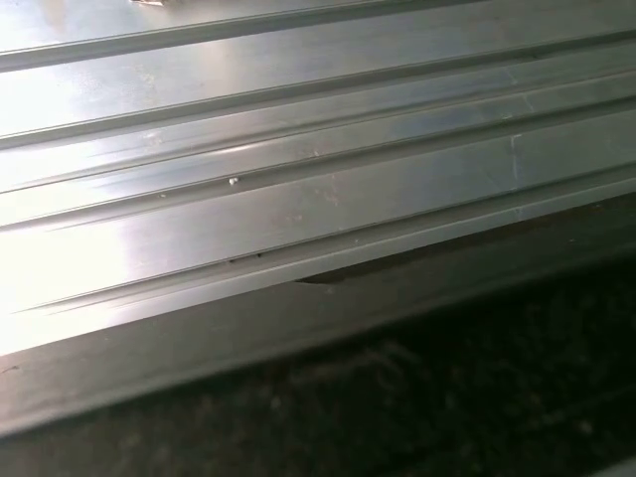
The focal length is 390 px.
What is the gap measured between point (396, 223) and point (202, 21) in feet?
0.474

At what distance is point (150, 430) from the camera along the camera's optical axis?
177mm

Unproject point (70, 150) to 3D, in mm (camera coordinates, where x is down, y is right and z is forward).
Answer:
(-44, -118, 186)

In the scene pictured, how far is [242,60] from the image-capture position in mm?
200

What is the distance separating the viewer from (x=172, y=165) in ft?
0.633

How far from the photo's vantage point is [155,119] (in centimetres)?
19.2

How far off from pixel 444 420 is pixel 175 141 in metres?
0.195

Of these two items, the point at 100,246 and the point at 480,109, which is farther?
the point at 480,109

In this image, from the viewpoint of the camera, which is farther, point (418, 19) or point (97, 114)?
point (418, 19)

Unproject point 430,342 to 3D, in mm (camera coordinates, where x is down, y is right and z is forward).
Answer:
(52, 59, 205)

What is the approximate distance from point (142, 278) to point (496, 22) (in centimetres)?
24.1

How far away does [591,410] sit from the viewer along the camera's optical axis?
21.1 cm

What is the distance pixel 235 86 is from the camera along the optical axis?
0.653ft

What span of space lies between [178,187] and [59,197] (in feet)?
0.180

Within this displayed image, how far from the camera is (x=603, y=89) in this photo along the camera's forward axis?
234 millimetres

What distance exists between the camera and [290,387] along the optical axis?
191 mm

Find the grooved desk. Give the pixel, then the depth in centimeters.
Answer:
(298,199), 20.4 centimeters
